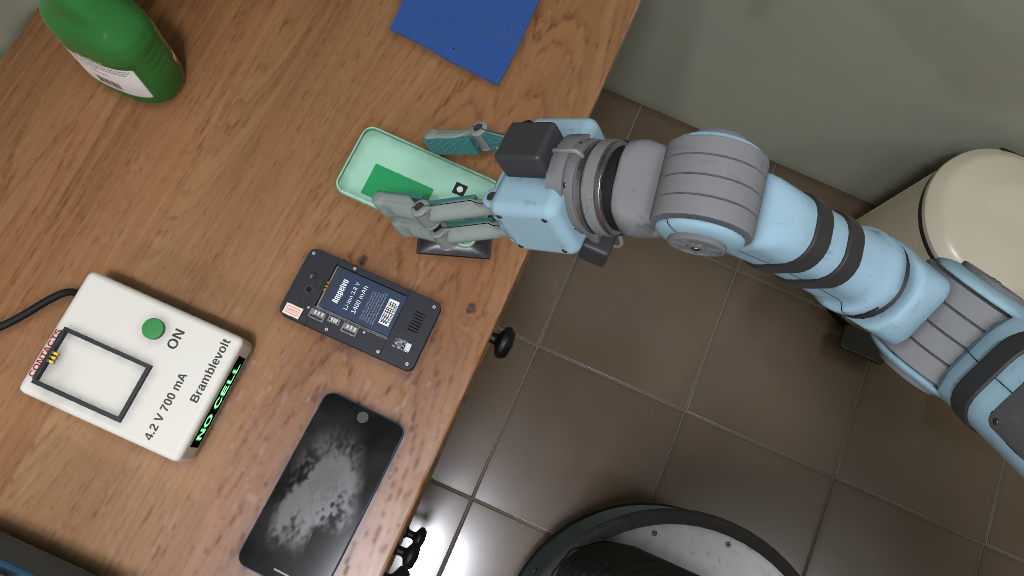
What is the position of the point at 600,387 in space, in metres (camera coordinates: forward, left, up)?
(1.392, -0.167, -0.187)

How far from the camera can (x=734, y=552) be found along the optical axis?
1.10 meters

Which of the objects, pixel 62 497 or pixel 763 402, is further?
pixel 763 402

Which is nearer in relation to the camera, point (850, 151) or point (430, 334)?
point (430, 334)

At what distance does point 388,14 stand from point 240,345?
326mm

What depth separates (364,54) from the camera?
0.66m

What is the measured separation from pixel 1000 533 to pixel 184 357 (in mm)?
1486

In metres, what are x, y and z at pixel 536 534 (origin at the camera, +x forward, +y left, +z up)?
(1.320, -0.044, -0.440)

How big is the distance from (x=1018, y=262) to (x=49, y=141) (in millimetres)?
1238

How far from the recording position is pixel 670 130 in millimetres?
1529

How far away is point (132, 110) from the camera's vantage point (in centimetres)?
63.0

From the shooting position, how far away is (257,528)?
55.2 centimetres

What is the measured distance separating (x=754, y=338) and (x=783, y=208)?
1.05 metres

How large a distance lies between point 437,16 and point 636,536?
79.1cm

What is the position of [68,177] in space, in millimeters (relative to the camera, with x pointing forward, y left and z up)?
(612, 367, 91)

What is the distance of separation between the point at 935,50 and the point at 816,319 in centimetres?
55.3

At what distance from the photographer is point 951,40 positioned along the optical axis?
1.06 m

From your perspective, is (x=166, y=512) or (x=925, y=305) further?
(x=166, y=512)

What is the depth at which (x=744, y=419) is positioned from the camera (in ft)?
4.59

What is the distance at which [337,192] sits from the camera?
2.055 feet

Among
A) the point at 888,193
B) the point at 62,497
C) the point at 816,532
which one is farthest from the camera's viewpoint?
the point at 888,193

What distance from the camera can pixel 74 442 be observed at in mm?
564

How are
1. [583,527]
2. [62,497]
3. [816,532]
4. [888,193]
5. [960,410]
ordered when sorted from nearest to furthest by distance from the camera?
[960,410] < [62,497] < [583,527] < [816,532] < [888,193]
